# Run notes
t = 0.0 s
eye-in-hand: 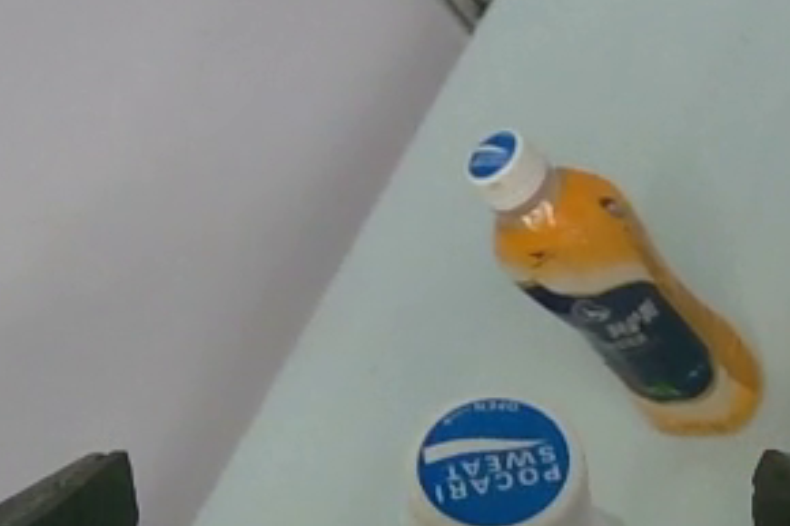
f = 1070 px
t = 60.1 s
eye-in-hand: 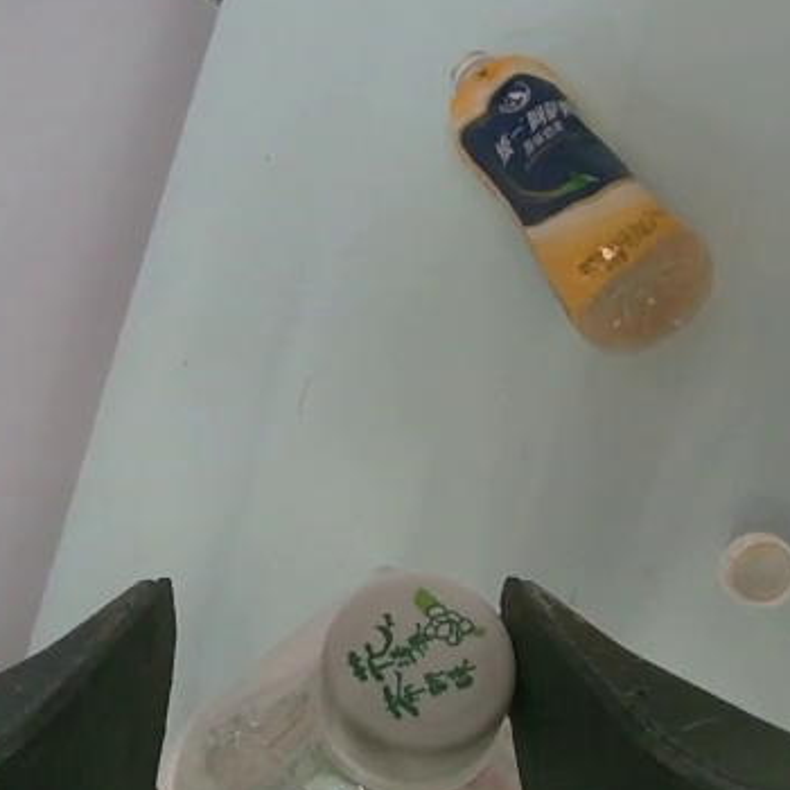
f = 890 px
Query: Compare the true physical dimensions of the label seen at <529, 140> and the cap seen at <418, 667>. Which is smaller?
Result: The cap.
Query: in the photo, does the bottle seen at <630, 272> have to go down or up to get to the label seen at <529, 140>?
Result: Up.
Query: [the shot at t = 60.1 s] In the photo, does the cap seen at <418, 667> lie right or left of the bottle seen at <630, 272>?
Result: Left.
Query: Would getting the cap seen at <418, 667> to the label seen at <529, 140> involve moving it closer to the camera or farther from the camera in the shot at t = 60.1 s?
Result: Farther.
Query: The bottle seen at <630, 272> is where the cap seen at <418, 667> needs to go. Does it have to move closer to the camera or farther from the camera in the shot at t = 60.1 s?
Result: Farther.
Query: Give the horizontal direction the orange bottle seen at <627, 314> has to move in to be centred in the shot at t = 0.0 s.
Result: Left.
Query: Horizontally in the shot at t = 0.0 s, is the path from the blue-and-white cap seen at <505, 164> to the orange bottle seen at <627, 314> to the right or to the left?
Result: Right.
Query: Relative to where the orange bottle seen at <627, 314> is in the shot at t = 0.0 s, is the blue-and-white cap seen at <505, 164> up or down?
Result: Up.
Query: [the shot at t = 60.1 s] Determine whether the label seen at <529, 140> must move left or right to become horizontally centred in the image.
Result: Left.
